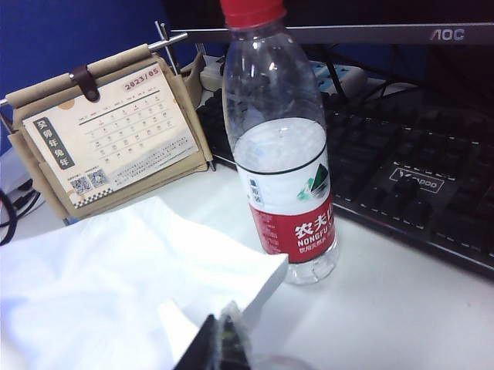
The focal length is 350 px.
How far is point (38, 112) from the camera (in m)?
0.386
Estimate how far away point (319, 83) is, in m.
0.481
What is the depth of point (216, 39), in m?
0.404
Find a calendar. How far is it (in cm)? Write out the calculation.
Location: (109, 139)
Edges: (26, 164), (189, 102)
Apparent size = √((189 − 26)² + (164 − 102)²) = 174 px
Real size ≈ 19.7 cm
Depth = focal length × real size ÷ apparent size = 350 × 19.7 ÷ 174 = 39.6 cm
